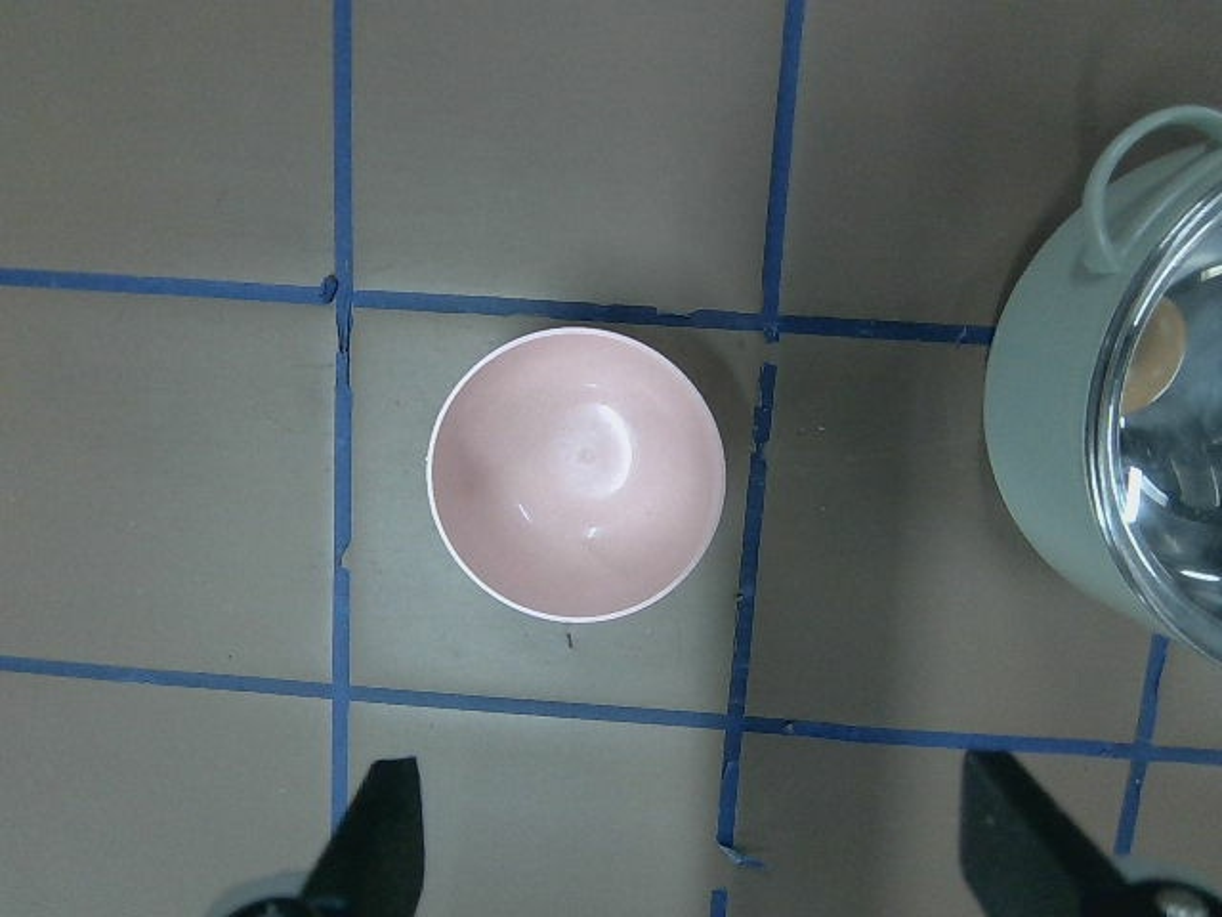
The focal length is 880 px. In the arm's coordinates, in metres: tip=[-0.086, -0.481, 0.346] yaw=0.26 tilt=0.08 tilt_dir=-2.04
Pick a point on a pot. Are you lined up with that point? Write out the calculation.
Pot: at (1104, 358)
Spot straight below the gripper: (671, 466)
Error right in the picture ≈ 0.177 m
Error up in the picture ≈ 0.064 m
Picture right, in the arm's axes = (cos(yaw), sin(yaw)) = (cos(0.26), sin(0.26)) = (0.966, 0.257)
Picture up, in the arm's axes = (-sin(yaw), cos(yaw)) = (-0.257, 0.966)
Move = error right * picture right + error up * picture up = 0.177 * (0.966, 0.257) + 0.064 * (-0.257, 0.966) = (0.155, 0.107) m
New position = tip + move = (-0.086, -0.481) + (0.155, 0.107) = (0.069, -0.374) m
Length of the move = sqrt(0.155^2 + 0.107^2) = 0.188 m
Lined up (within 0.02 m)? 0.188 >= 0.02, so no
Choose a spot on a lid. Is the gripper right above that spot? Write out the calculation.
Lid: at (1156, 400)
Spot straight below the gripper: (671, 466)
Error right in the picture ≈ 0.244 m
Error up in the picture ≈ 0.038 m
Picture right, in the arm's axes = (cos(yaw), sin(yaw)) = (cos(0.26), sin(0.26)) = (0.966, 0.257)
Picture up, in the arm's axes = (-sin(yaw), cos(yaw)) = (-0.257, 0.966)
Move = error right * picture right + error up * picture up = 0.244 * (0.966, 0.257) + 0.038 * (-0.257, 0.966) = (0.226, 0.099) m
New position = tip + move = (-0.086, -0.481) + (0.226, 0.099) = (0.140, -0.382) m
Length of the move = sqrt(0.226^2 + 0.099^2) = 0.247 m
Lined up (within 0.02 m)? 0.247 >= 0.02, so no
